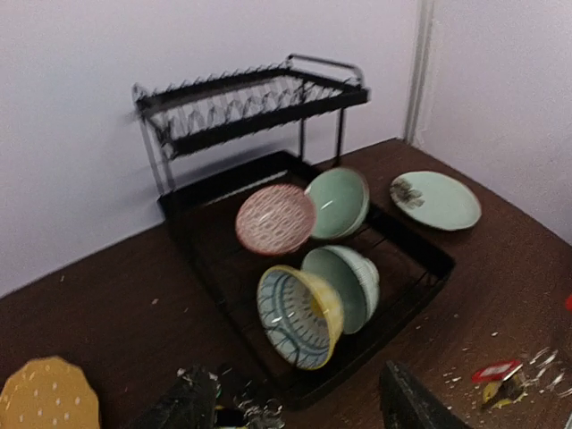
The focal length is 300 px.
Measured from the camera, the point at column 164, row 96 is 38.9cm away.
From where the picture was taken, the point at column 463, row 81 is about 63.1cm away.
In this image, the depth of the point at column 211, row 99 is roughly 46.2cm.
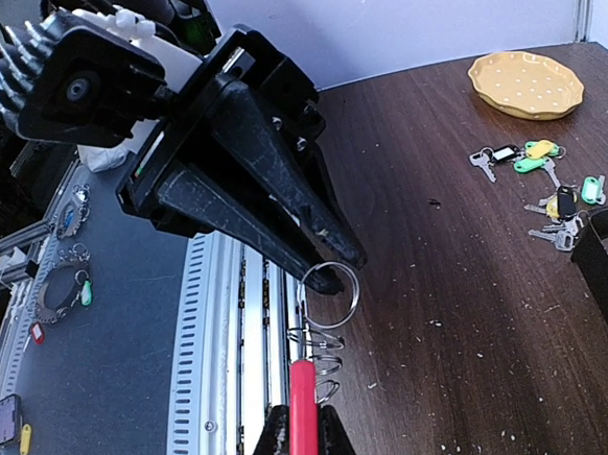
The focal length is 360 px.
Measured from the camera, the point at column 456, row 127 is 46.1cm away.
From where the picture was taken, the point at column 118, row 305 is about 43.5cm away.
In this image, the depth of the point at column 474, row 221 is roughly 36.3cm.
